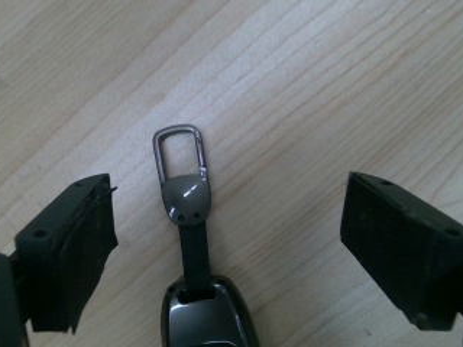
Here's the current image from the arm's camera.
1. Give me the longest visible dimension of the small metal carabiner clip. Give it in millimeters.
approximately 44 millimeters
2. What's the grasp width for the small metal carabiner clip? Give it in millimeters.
approximately 20 millimeters
